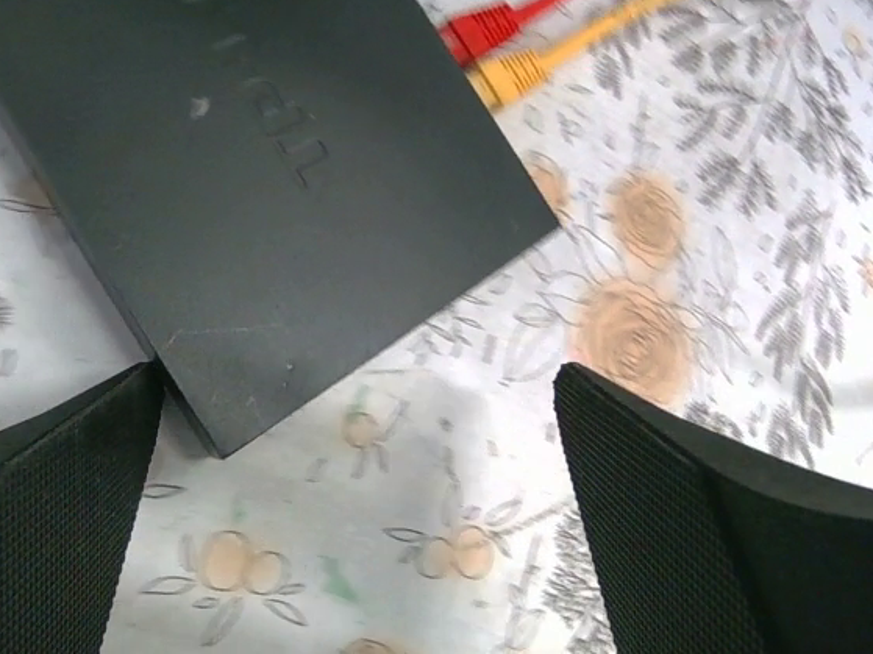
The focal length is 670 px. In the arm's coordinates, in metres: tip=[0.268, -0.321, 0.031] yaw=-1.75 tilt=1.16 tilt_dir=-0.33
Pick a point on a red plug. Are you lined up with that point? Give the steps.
Red plug: at (480, 30)
Where the gripper would land, going straight down: (360, 370)
Gap right in the picture: about 0.037 m
Gap up in the picture: about 0.099 m
Picture right, in the arm's axes = (cos(yaw), sin(yaw)) = (cos(-1.75), sin(-1.75)) = (-0.178, -0.984)
Picture up, in the arm's axes = (-sin(yaw), cos(yaw)) = (0.984, -0.178)
Move = gap right * picture right + gap up * picture up = 0.037 * (-0.178, -0.984) + 0.099 * (0.984, -0.178) = (0.091, -0.054) m
Target = tip + move = (0.268, -0.321) + (0.091, -0.054) = (0.359, -0.375) m
Length of the move = sqrt(0.091^2 + (-0.054)^2) = 0.106 m
Lined up (within 0.02 m)? 0.106 >= 0.02, so no
